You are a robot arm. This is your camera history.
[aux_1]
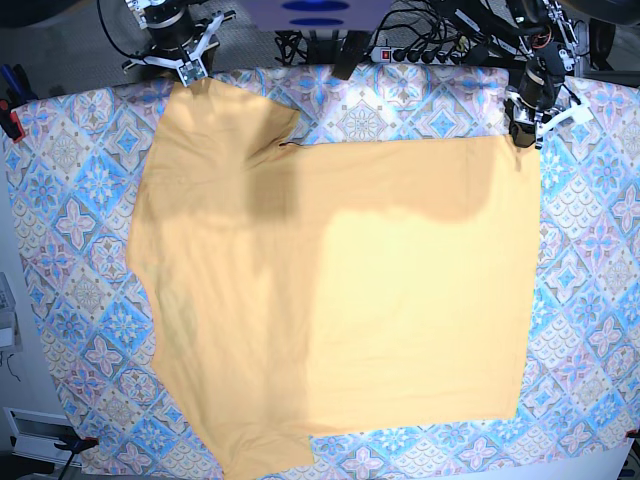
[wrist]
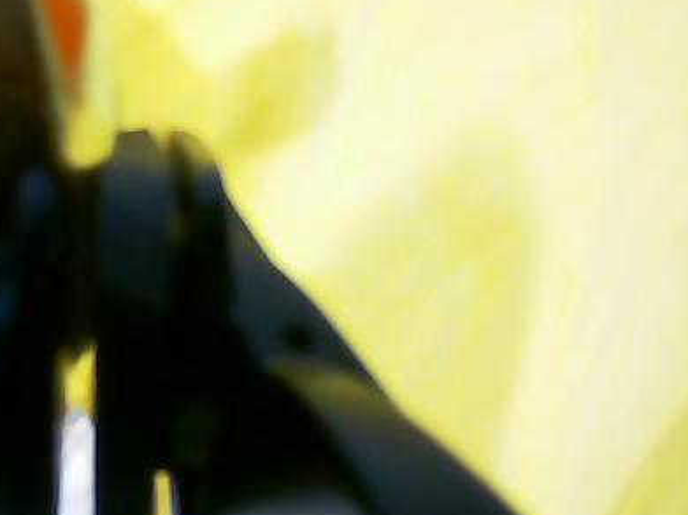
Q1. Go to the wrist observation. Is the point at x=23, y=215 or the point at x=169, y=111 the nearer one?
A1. point at x=23, y=215

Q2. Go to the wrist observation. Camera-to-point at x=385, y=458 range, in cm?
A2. 7.4

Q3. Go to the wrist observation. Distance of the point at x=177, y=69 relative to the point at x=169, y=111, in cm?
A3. 0.5

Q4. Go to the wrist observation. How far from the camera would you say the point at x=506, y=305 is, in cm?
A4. 24.8

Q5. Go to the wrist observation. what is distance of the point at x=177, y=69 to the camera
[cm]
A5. 12.0

